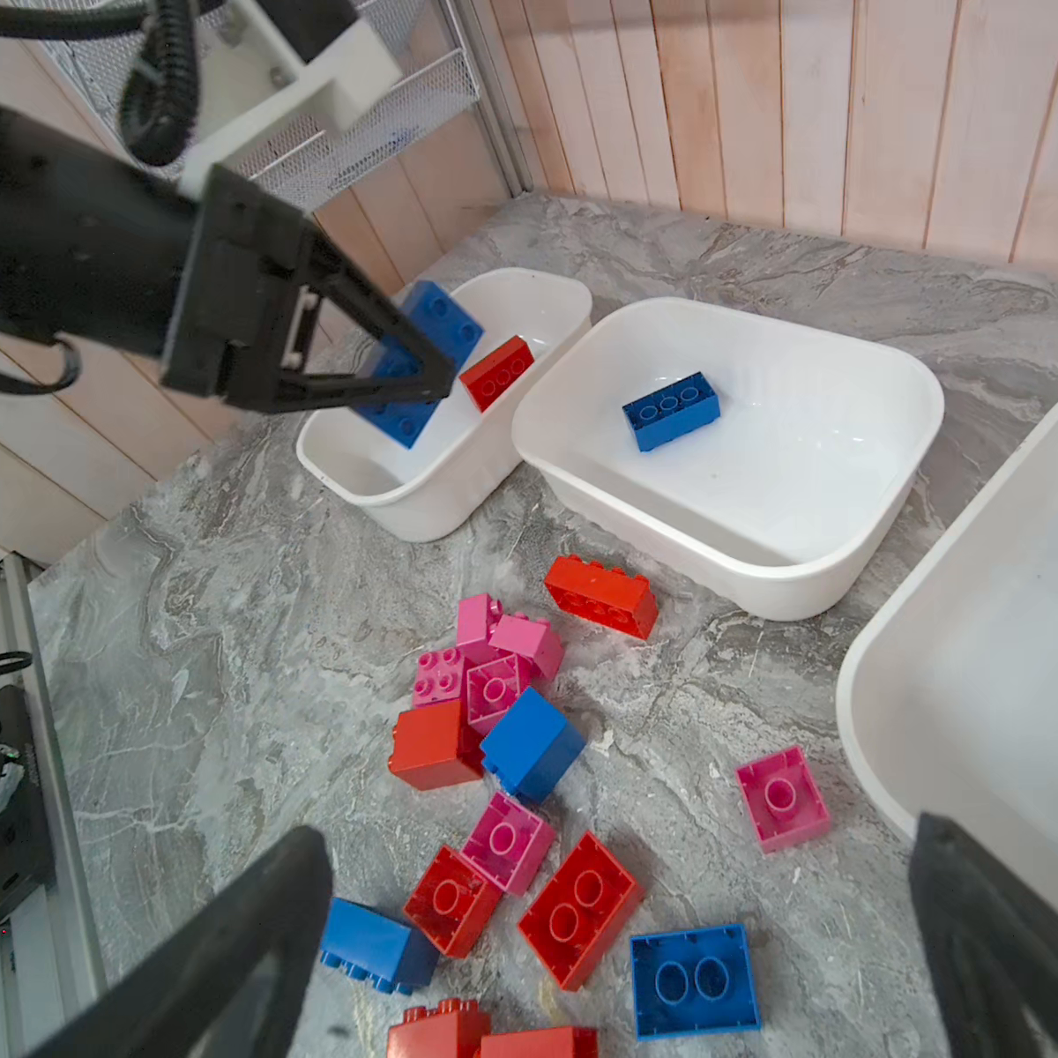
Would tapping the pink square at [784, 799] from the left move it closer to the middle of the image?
no
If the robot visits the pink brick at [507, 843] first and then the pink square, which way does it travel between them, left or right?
right
